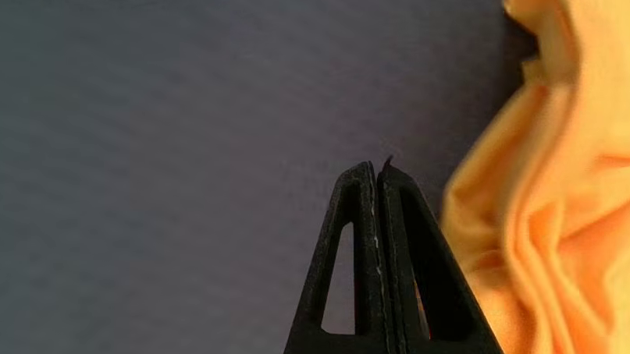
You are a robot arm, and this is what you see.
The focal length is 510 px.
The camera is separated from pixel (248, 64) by 7 in.
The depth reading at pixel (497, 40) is 8 in.
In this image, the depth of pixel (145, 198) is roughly 7 in.
